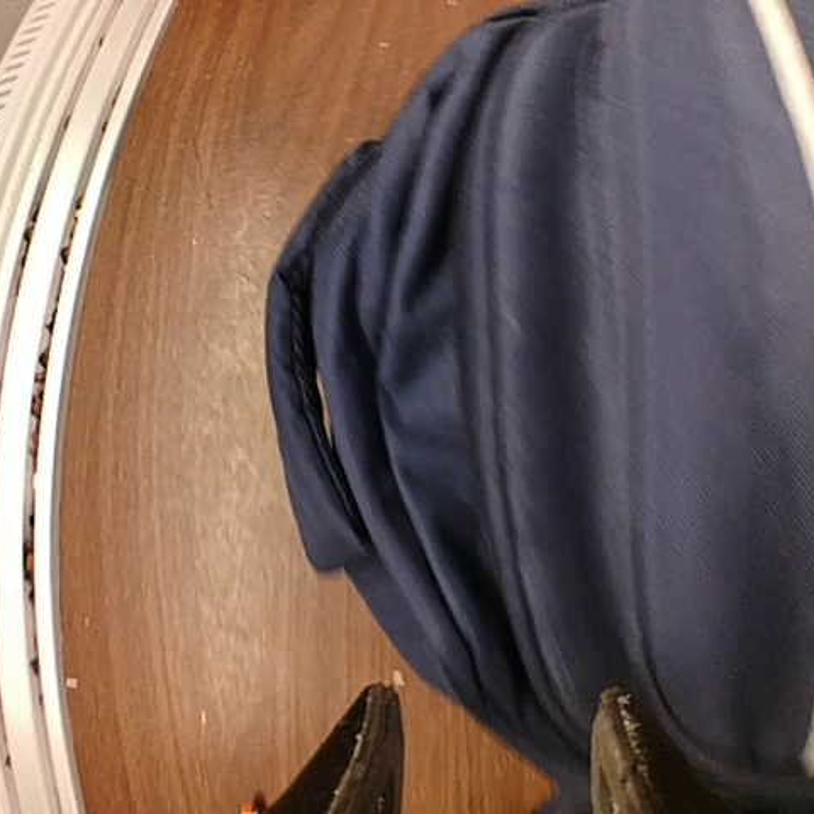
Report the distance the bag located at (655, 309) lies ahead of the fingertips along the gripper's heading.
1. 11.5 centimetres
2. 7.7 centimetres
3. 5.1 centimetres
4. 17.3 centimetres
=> 3
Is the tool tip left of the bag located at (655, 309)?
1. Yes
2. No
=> 1
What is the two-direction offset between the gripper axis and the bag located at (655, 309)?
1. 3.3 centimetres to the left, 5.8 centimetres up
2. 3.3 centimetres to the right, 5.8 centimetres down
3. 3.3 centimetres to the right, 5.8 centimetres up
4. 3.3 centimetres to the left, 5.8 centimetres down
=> 3
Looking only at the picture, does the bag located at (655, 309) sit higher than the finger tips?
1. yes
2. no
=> 1
